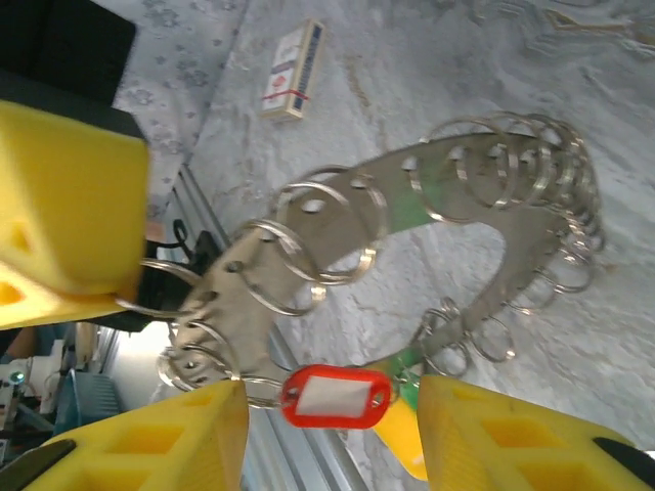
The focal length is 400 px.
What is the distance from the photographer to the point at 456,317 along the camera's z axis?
7.82 inches

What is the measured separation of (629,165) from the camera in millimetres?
156

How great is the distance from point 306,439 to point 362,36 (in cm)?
31.0

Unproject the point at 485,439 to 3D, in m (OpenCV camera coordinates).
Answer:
(0.025, 0.031, 0.064)

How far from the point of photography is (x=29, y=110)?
0.239ft

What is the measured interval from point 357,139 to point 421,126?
0.060m

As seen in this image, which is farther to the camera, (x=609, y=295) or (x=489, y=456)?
(x=609, y=295)

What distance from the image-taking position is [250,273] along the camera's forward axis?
93 mm

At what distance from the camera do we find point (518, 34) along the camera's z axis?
0.207m

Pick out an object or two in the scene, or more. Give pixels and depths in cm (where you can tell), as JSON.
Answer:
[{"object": "marbled counter", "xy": [461, 61], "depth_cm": 23.4}, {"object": "keyring", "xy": [409, 164]}, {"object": "red-tagged key", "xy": [336, 397], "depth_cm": 12.4}]

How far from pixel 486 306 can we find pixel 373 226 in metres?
0.119

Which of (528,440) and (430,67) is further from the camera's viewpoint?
(430,67)

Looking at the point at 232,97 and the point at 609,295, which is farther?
the point at 232,97

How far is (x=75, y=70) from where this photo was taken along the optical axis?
12.2cm

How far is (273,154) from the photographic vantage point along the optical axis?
1.318 ft

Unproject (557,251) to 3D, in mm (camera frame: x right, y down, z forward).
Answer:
(96, 2, 168)

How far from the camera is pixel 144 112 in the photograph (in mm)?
597

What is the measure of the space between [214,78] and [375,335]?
1.738 ft
